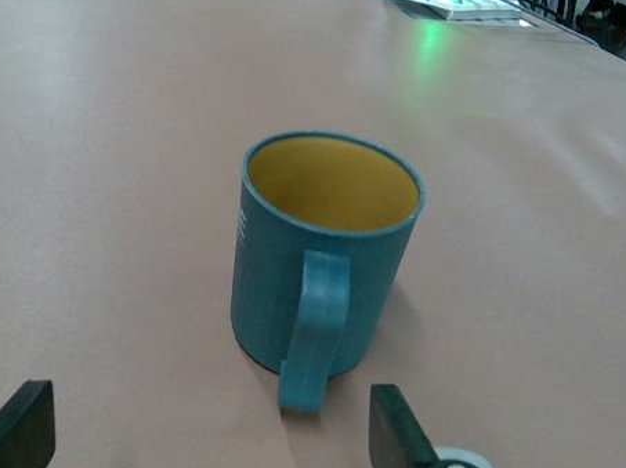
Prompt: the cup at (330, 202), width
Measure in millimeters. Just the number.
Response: 69

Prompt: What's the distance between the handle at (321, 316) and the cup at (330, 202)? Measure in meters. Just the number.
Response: 0.086

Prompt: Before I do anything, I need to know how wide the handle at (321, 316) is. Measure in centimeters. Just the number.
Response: 1.8

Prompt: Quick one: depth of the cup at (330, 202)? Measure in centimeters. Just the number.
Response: 27.1

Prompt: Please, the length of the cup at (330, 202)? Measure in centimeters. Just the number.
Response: 12.5

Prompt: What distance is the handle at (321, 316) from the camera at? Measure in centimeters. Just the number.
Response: 19.7

